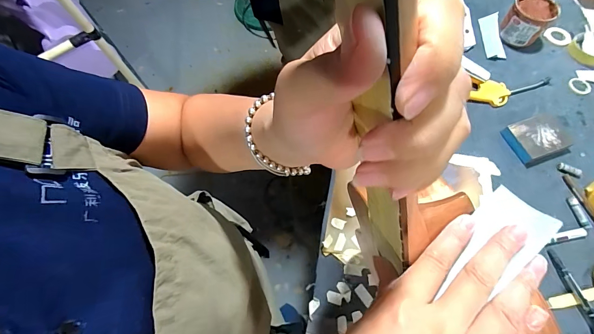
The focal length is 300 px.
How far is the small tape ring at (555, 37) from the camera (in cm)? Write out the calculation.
Opposite edges: (546, 29), (569, 43)
Actual span ≈ 6.1 cm
Span in the image = √((569 − 546)² + (43 − 29)²) = 27 px
Depth = focal length × actual span / span in the image = 300 × 6.1 / 27 = 67.8 cm
